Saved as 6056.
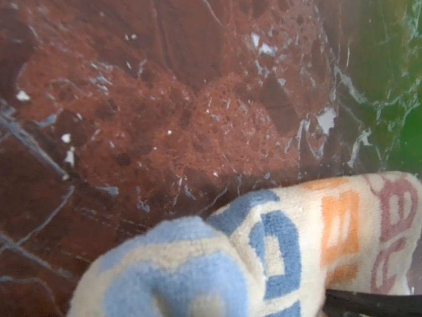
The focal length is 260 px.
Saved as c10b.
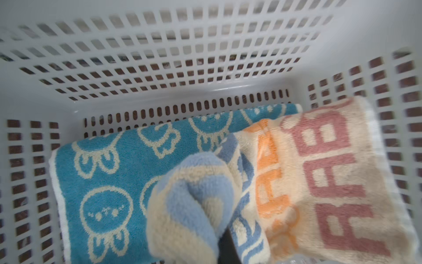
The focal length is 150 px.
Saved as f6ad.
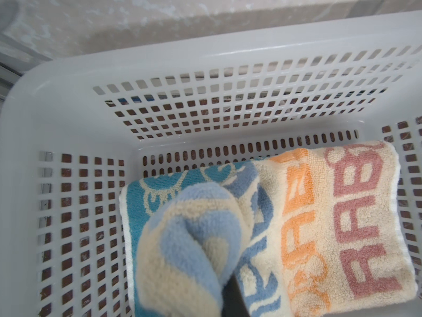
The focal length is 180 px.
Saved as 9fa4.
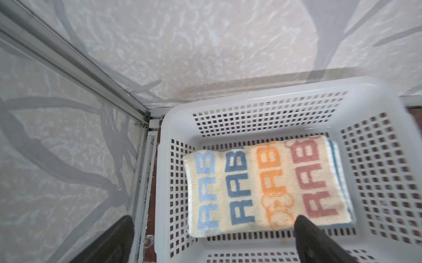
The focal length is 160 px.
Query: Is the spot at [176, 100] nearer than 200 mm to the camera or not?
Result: no
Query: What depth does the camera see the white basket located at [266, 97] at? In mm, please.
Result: 256
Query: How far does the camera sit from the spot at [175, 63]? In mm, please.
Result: 274
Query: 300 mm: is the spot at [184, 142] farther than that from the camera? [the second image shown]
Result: no
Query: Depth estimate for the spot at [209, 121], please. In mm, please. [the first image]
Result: 116
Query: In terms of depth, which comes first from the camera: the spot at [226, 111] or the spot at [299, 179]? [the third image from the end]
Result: spot at [299, 179]
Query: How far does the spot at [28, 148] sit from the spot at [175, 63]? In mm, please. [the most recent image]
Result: 230
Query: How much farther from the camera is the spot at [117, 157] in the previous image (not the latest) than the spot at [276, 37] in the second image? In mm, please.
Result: 54
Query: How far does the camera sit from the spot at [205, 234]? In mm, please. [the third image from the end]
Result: 65
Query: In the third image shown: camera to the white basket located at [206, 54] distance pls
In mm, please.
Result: 116
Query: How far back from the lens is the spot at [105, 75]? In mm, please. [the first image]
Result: 90
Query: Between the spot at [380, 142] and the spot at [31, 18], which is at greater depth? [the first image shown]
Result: spot at [380, 142]
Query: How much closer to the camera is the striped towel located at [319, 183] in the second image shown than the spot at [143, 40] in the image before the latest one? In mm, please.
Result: 44
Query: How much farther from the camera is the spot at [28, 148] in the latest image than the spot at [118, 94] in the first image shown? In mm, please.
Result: 130
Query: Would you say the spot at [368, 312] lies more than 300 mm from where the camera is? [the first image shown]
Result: no
